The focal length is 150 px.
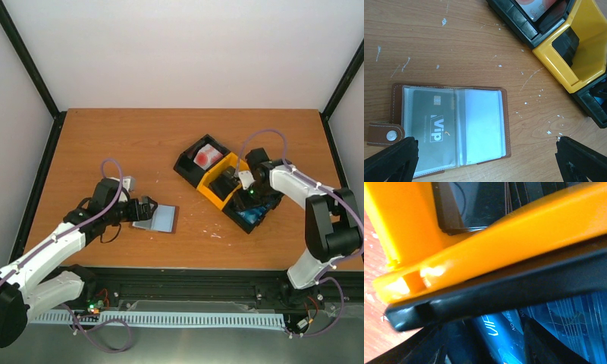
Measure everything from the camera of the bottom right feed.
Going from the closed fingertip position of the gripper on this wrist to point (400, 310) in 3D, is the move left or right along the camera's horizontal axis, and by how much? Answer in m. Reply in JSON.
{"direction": "left", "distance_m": 0.030}

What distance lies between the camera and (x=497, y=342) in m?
0.119

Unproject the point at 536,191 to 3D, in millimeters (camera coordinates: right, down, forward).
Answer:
(31, -48, 87)

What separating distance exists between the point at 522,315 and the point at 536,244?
81 mm

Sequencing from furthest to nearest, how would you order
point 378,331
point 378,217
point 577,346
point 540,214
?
point 378,331, point 577,346, point 378,217, point 540,214

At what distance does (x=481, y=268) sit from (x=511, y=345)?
98 mm

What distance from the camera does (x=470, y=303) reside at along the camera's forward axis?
0.042m

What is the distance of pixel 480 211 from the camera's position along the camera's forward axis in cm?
10.2

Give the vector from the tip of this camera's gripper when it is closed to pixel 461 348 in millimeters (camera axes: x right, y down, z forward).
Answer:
(-20, 27, 19)

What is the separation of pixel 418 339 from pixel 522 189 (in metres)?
0.098

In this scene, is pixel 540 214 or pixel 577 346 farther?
pixel 577 346

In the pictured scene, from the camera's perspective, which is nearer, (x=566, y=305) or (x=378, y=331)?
(x=566, y=305)

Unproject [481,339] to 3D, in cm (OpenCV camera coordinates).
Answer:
(-0.3, 5.7, 12.4)

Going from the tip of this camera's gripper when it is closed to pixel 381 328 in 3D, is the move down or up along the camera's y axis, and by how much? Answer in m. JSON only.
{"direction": "down", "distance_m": 0.033}

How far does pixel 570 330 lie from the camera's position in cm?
10.6

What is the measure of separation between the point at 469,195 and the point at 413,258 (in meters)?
0.057

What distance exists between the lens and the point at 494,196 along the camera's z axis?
3.80 inches

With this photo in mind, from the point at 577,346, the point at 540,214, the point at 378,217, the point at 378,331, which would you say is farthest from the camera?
the point at 378,331

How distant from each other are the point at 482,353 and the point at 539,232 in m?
0.122

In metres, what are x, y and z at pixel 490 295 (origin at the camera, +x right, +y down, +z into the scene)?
(0.001, 0.006, 0.041)

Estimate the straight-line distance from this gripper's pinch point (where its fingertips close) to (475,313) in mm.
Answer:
57

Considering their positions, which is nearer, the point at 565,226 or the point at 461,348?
the point at 565,226

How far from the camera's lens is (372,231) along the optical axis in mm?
136

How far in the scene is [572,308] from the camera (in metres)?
0.101

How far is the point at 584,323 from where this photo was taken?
10.3cm

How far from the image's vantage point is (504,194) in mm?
94

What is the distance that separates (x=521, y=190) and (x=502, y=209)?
0.016m
